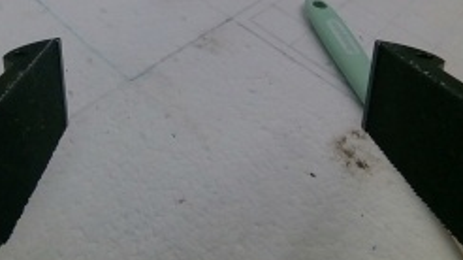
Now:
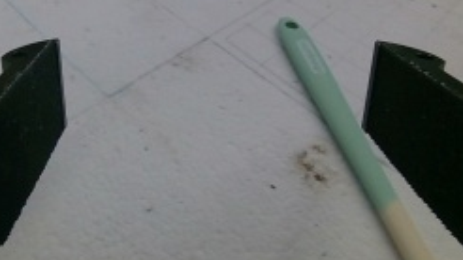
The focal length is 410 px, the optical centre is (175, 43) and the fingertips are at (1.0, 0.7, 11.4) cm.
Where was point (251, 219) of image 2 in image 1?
[292, 210]
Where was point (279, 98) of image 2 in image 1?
[312, 81]
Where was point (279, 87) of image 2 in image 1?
[311, 69]
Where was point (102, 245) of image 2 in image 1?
[132, 240]
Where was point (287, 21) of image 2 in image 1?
[314, 0]
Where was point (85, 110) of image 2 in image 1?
[105, 94]
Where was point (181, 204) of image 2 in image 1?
[215, 194]
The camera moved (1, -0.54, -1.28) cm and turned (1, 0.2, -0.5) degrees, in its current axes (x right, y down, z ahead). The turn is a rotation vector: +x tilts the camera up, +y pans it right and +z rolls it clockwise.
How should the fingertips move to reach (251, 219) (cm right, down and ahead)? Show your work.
Same point in image 1: (292, 210)
Lens distortion: small
Without the rotation = (292, 210) rotated by (-1, -0.2, 0.5) degrees = (290, 219)
Disparity in x = 290 - 251 = 39 px
Pixels from centre = 290 - 175 = 115 px
Depth = (focal length * move right - pixels from centre * move ahead) / disparity = (410 * 1 - 115 * (-1.28)) / 39 = (410 - (-147.2)) / 39 = 557.2 / 39 = 14.3 cm
Right of the camera = (x - centre x) * depth / focal length = (251 - 175) * 14.3 / 410 = 2.7 cm
Down from the camera = (y - centre y) * depth / focal length = (219 - 43) * 14.3 / 410 = 6.1 cm
From the fingertips = (right, down, depth) - fingertips = (2.7, 6.1, 14.3) - (1.0, 0.7, 11.4) = (1.7, 5.4, 2.9) cm
Between the fingers? no
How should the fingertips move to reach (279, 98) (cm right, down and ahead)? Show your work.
Same point in image 1: (312, 81)
Lens distortion: small
Without the rotation = (312, 81) rotated by (-1, -0.2, 0.5) degrees = (310, 89)
Disparity in x = 310 - 279 = 31 px
Pixels from centre = 310 - 175 = 135 px
Depth = (focal length * move right - pixels from centre * move ahead) / disparity = (410 * 1 - 135 * (-1.28)) / 31 = (410 - (-172.8)) / 31 = 582.8 / 31 = 18.8 cm
Right of the camera = (x - centre x) * depth / focal length = (279 - 175) * 18.8 / 410 = 4.8 cm
Down from the camera = (y - centre y) * depth / focal length = (98 - 43) * 18.8 / 410 = 2.5 cm
From the fingertips = (right, down, depth) - fingertips = (4.8, 2.5, 18.8) - (1.0, 0.7, 11.4) = (3.8, 1.8, 7.4) cm
Between the fingers? no
